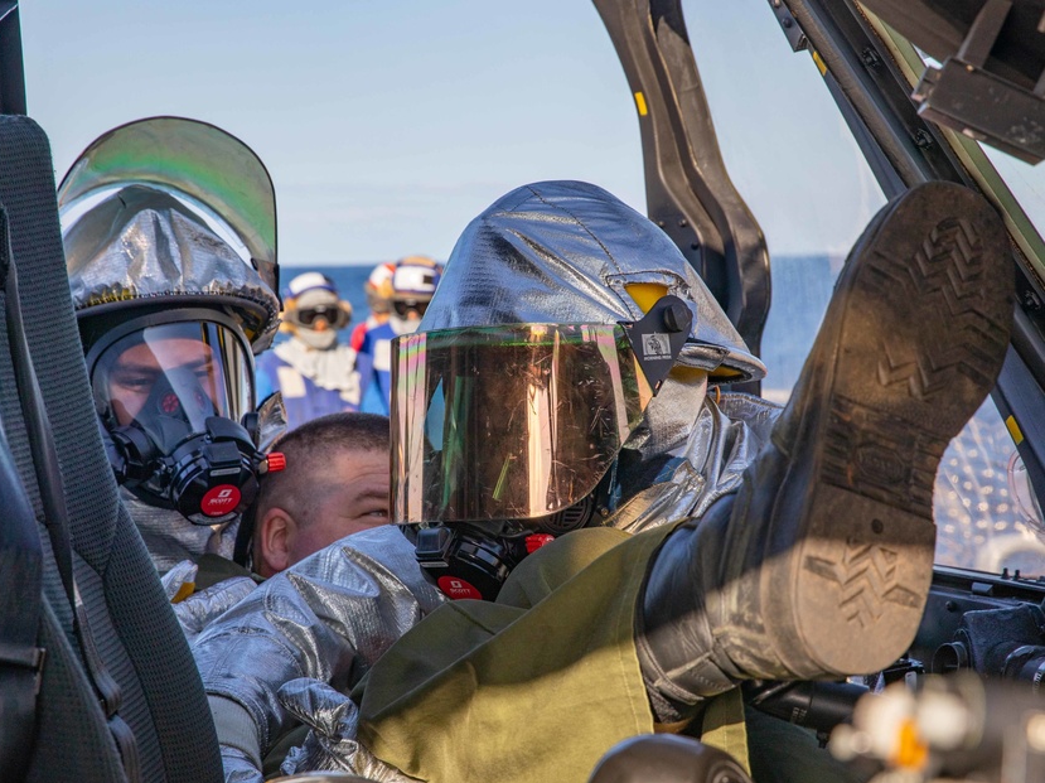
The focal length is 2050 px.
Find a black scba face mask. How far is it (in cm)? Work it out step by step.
Position in the image: (180, 415)
Edges: (143, 317), (226, 521)
Apparent size = √((226 − 143)² + (521 − 317)²) = 220 px
Physical size ≈ 22.2 cm
Distance from the camera = focal length × physical size / apparent size = 2050 × 22.2 / 220 = 206.9 cm
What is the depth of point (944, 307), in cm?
117.9
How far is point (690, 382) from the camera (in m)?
1.683
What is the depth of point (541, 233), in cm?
172.3
